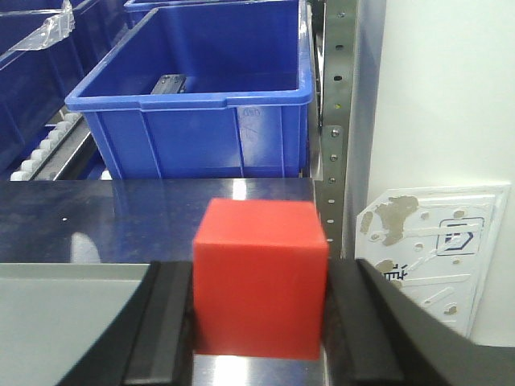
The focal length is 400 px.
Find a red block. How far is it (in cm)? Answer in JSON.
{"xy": [261, 251], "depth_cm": 9.5}
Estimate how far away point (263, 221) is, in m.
0.11
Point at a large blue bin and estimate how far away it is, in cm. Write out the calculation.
Position in the image: (236, 124)
Edges: (73, 90), (312, 88)
Apparent size = √((312 − 73)² + (90 − 88)²) = 239 px
Actual size ≈ 34.1 cm
Distance from the camera = focal length × actual size ÷ apparent size = 400 × 34.1 ÷ 239 = 57.1 cm
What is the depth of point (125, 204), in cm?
56.2
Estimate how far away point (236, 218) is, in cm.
11.0
